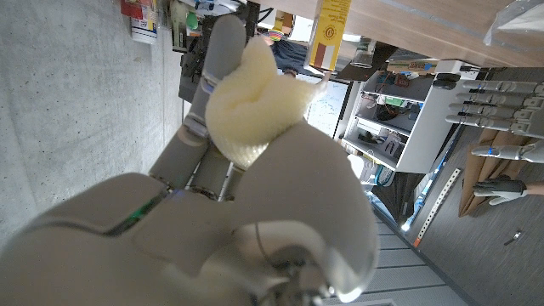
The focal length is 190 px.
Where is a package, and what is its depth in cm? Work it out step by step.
Location: (327, 42)
Edge pixels: (312, 29), (342, 36)
Apparent size = √((342 - 312)² + (36 - 29)²) = 31 px
True size ≈ 4.9 cm
Distance from the camera = focal length × true size / apparent size = 190 × 4.9 / 31 = 30.0 cm
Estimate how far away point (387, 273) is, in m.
1.798
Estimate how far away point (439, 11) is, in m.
0.418
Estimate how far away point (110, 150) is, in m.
0.837
